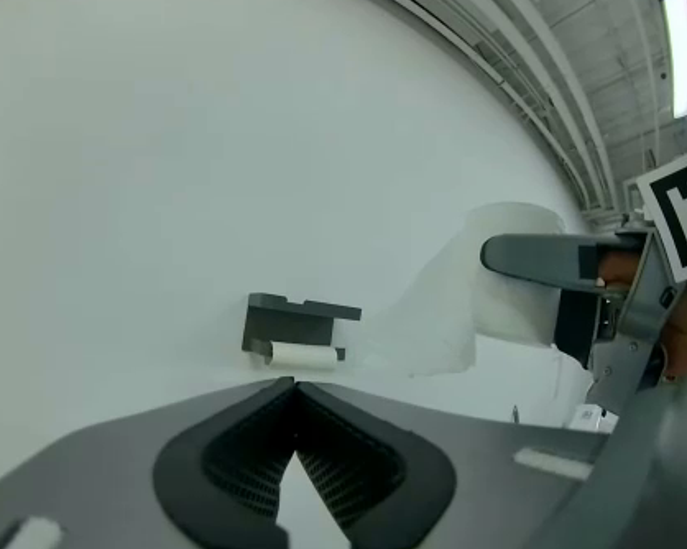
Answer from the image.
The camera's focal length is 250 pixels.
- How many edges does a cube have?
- A cube has 12 edges.
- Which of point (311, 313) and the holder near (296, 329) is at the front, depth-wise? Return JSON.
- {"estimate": "point (311, 313)"}
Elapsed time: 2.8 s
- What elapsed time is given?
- 2.8 seconds
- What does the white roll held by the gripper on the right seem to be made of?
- It seems to be made of thin, soft paper, like paper towel.
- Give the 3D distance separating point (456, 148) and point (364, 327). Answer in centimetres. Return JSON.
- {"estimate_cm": 73.0}
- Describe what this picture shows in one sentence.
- A wrist or hand-held gripper camera looks at a white wall with a dark holder on it, while another gripper on the right holds a large white roll with a loose sheet hanging from it.
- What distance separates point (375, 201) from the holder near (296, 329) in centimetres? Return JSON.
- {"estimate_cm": 34.6}
